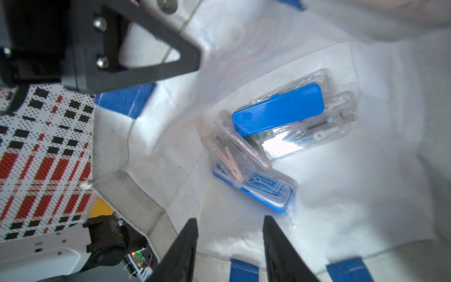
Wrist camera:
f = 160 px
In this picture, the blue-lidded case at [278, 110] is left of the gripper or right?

right

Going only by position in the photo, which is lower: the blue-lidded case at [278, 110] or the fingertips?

The fingertips

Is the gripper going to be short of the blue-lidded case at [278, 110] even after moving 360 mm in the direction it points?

No

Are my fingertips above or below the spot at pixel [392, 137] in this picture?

Below

